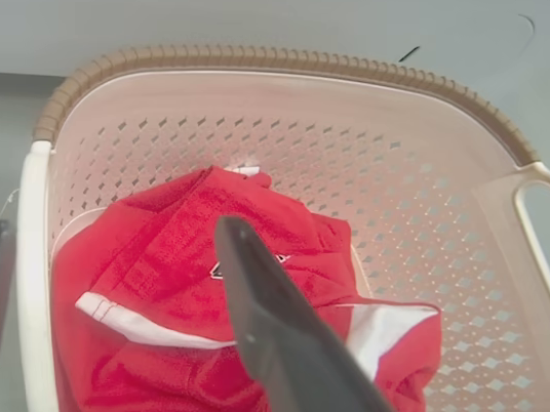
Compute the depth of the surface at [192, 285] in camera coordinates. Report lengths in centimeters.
29.1 centimeters
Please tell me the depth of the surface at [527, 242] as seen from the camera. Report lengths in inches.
13.3 inches
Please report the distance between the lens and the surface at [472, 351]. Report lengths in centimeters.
35.7 centimeters
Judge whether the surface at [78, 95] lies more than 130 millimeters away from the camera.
yes
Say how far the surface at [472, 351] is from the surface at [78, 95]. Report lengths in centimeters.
28.7 centimeters
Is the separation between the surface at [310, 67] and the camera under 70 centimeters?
yes
